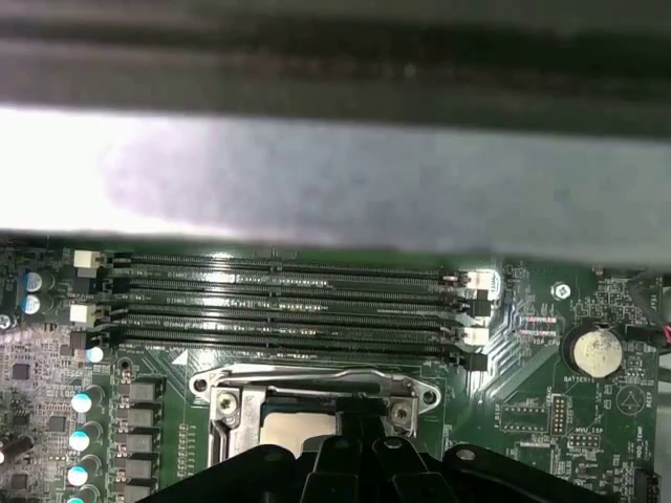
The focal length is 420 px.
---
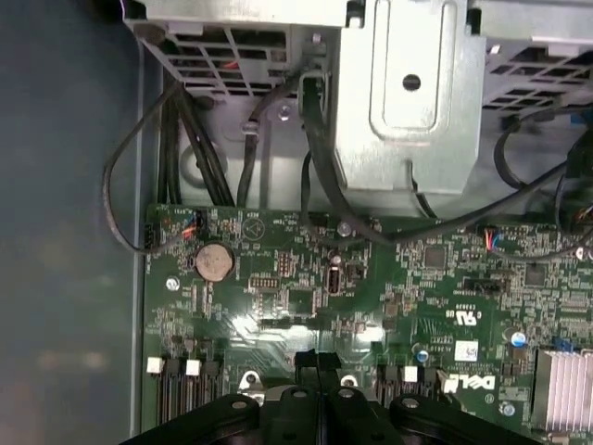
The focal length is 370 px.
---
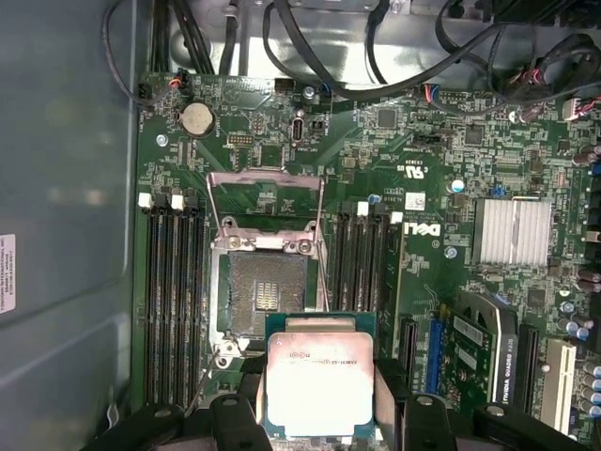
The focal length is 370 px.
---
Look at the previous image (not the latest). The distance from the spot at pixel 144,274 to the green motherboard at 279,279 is 3.1 in.
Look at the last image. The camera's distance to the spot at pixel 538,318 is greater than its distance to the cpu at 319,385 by 4.2 in.
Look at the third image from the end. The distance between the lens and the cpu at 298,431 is 6.5 in.
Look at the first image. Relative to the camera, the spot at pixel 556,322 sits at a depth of 6.9 in.
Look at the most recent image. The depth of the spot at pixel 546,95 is 9.4 in.
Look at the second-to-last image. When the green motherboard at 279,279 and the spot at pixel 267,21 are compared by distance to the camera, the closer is the spot at pixel 267,21.
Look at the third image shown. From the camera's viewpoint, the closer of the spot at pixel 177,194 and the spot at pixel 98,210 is the spot at pixel 98,210.
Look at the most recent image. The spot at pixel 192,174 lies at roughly 9.7 in from the camera.
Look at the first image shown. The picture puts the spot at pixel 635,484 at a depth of 6.9 in.
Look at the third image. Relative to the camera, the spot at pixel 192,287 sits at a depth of 9.8 in.
